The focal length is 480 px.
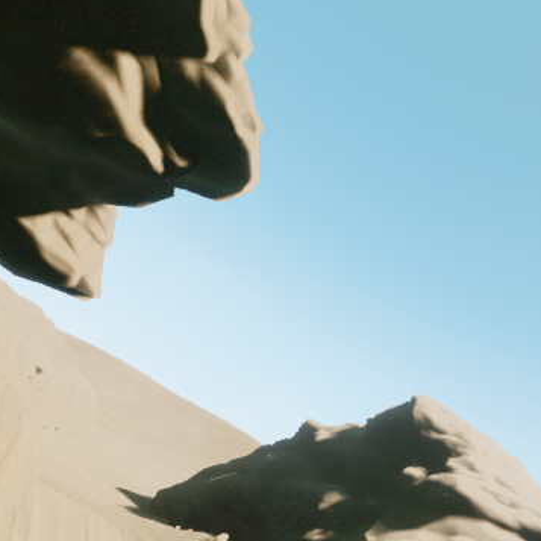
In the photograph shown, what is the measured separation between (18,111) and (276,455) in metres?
42.7

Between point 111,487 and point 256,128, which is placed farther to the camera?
point 111,487

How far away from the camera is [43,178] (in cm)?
1012

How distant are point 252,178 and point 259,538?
31.5m

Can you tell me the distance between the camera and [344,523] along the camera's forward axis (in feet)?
105

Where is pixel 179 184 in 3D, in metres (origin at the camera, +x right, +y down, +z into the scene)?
(-2.03, -1.93, 11.61)

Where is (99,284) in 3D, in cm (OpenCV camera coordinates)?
(-413, 40, 1230)

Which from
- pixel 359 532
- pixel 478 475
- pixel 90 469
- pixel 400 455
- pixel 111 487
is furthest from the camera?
pixel 90 469

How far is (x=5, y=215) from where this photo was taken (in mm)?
10390

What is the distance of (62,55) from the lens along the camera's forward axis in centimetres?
798

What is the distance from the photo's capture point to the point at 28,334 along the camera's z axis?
71047mm

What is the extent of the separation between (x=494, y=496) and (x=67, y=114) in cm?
3609

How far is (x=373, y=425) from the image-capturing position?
46372 millimetres

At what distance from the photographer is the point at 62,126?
8788 mm

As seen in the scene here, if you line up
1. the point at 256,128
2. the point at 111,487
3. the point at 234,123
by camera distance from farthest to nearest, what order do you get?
the point at 111,487 → the point at 256,128 → the point at 234,123

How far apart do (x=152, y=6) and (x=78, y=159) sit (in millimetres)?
3140

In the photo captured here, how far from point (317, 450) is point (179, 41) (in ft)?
143

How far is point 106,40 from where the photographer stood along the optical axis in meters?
8.15

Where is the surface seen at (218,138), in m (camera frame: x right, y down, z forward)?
(-1.00, -2.66, 10.41)

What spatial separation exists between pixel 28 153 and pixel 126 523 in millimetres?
27904

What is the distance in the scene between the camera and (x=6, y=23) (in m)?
7.63

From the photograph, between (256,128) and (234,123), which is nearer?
(234,123)

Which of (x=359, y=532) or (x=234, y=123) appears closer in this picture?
(x=234, y=123)
